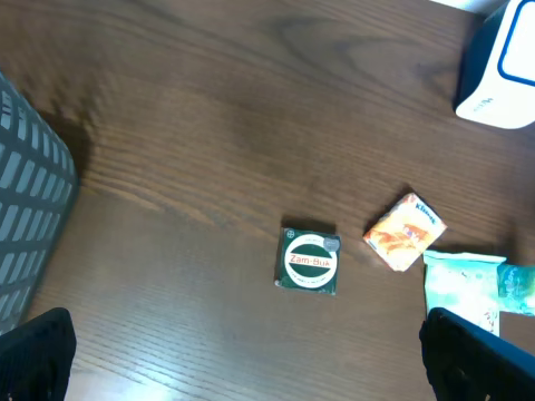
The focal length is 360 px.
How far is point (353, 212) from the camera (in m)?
0.420
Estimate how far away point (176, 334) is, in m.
0.389
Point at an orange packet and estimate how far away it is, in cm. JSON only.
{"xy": [409, 228], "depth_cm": 38.9}
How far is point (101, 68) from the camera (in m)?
0.427
